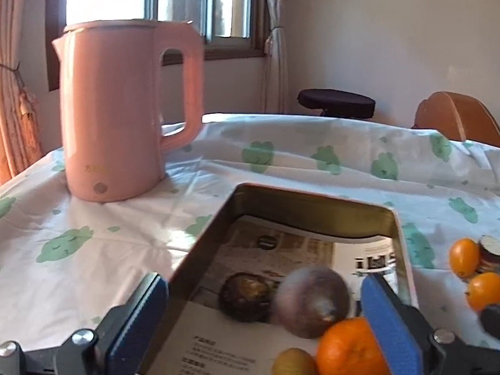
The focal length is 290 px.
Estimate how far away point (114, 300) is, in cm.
19.4
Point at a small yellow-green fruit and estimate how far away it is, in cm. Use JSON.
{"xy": [294, 369], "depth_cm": 13.8}
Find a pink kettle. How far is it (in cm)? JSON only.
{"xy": [118, 111], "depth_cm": 29.0}
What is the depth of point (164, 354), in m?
0.160
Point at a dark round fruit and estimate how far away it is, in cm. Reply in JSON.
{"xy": [245, 295], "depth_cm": 18.4}
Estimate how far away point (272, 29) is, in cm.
204.1
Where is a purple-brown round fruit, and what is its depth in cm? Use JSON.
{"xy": [309, 305], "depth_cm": 15.7}
